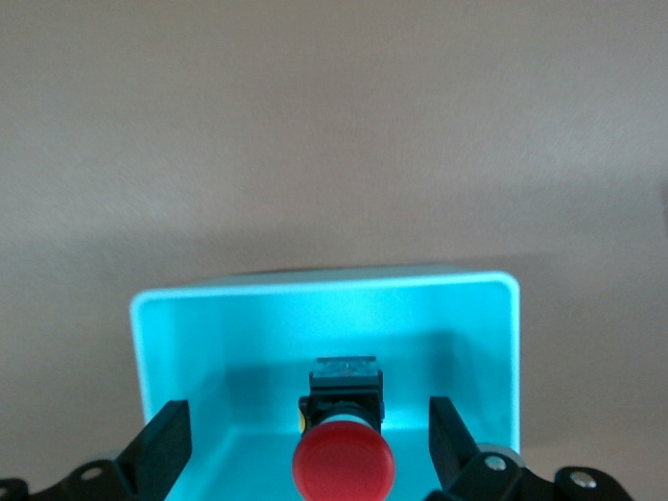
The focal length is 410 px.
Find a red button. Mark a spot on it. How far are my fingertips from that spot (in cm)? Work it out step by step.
Where the fingertips would meet: at (311, 408), depth ≈ 16.4 cm
Red button: at (344, 459), depth ≈ 14.0 cm
Ahead = object depth − fingertip depth = 14.0 − 16.4 = -2.4 cm
Right of the fingertips ≈ 1.3 cm
Down from the fingertips ≈ 0.9 cm
Straight-line distance = √(ahead² + right² + down²) = √((-2.4)² + 1.3² + 0.9²) = 2.9 cm
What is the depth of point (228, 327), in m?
0.217
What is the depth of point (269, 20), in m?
0.202
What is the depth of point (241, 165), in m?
0.211
